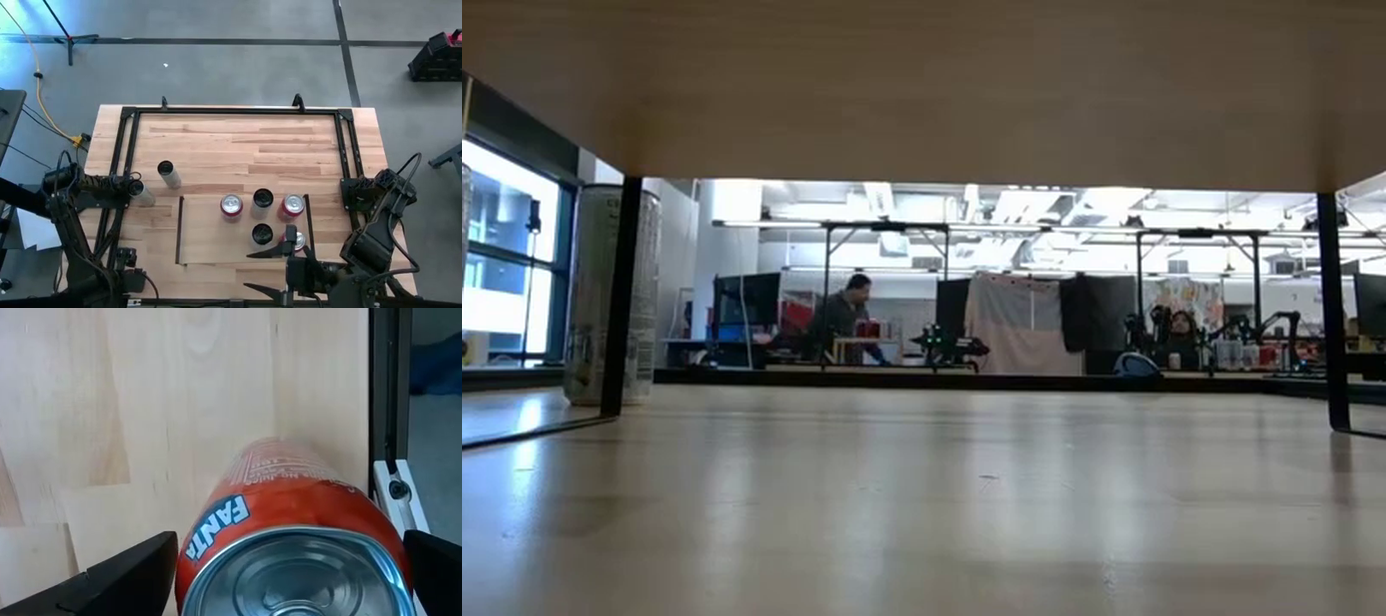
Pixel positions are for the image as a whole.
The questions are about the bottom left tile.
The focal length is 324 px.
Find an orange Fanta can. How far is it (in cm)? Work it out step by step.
Position in the image: (282, 508)
Opposite edges: (180, 552), (404, 552)
Span in pixels = 404 - 180 = 224 px
True span ~ 5.4 cm
Distance from the camera = focal length * true span / span in pixels = 324 * 5.4 / 224 = 7.8 cm
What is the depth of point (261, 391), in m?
0.18
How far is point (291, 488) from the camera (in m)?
0.08
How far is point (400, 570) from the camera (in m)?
0.07
